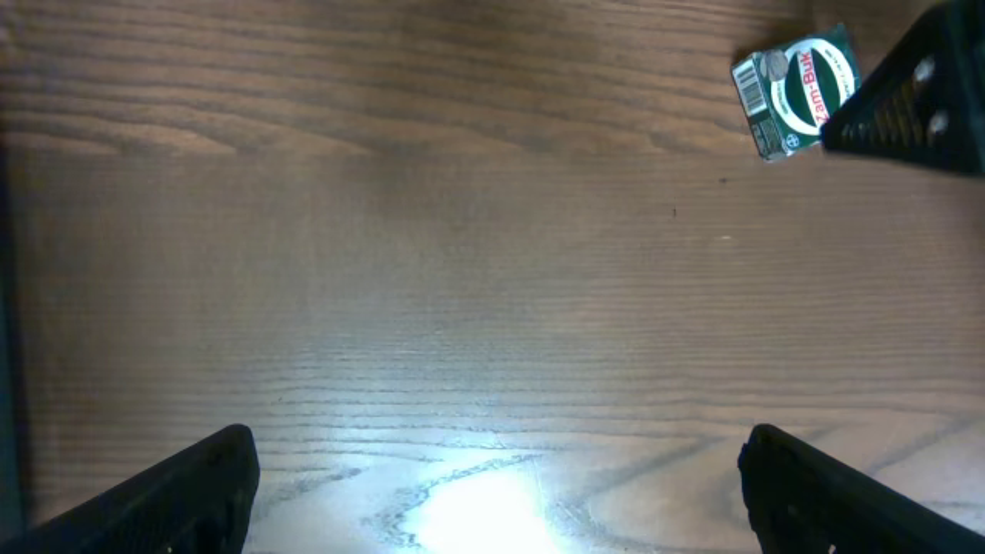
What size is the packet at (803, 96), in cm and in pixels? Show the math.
Actual size ≈ 5.9 cm
Edge pixels: (786, 44), (818, 141)
Size in pixels = sqrt((818 - 786)^2 + (141 - 44)^2) = 102 px
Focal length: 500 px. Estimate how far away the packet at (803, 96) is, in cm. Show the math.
Depth = focal length * actual size / size in pixels = 500 * 5.9 / 102 = 28.9 cm
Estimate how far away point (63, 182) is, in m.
0.266
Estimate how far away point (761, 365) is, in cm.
32.1
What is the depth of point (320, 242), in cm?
28.4
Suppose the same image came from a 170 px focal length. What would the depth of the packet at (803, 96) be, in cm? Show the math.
Depth = focal length * actual size / size in pixels = 170 * 5.9 / 102 = 9.8 cm
